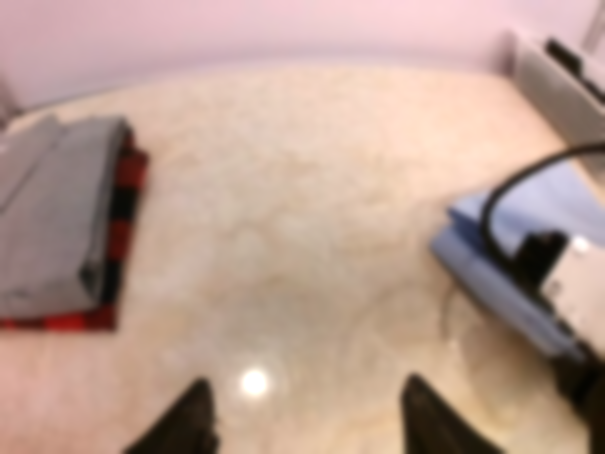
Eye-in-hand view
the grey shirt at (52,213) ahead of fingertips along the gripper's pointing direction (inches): 5.8
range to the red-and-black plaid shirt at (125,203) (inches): 10.6
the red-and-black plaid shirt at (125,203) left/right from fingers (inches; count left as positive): 6.2
